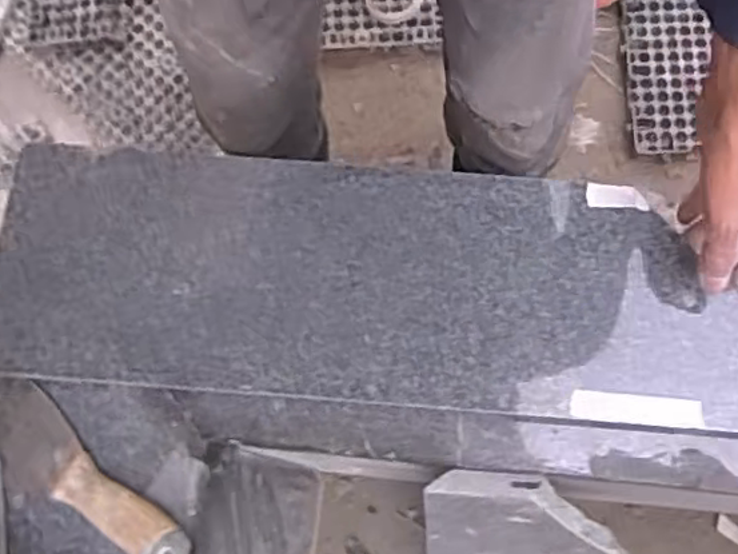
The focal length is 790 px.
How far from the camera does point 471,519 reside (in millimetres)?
589

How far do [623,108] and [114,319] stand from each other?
90.3 cm

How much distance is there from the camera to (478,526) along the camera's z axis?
1.959 ft

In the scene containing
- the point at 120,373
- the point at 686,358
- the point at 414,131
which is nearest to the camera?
the point at 686,358

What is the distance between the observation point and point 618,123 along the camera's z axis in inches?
48.23

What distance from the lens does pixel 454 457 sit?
55.4 centimetres

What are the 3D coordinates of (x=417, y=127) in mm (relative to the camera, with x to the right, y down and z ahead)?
(84, -245, 1329)

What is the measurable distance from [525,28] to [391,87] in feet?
2.455

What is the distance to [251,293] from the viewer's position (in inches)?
23.18

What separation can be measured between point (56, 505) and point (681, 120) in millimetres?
1018

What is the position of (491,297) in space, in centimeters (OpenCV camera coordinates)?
(8.9, 1.5, 56.3)

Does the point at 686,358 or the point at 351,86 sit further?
the point at 351,86

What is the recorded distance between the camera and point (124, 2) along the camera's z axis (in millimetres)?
1402

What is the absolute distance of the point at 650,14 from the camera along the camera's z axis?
4.084 ft

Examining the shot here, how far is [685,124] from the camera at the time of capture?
47.11 inches

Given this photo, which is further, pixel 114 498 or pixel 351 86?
pixel 351 86

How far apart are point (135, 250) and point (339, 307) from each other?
0.158 metres

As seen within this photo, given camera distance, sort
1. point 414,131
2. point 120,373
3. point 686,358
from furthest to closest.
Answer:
point 414,131
point 120,373
point 686,358

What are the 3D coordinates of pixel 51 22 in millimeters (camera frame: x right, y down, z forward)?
(-509, -414, 1433)

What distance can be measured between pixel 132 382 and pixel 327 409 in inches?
5.34

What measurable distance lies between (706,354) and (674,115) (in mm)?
780

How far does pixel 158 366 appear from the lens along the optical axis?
1.916 ft

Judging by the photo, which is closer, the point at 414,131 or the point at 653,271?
the point at 653,271
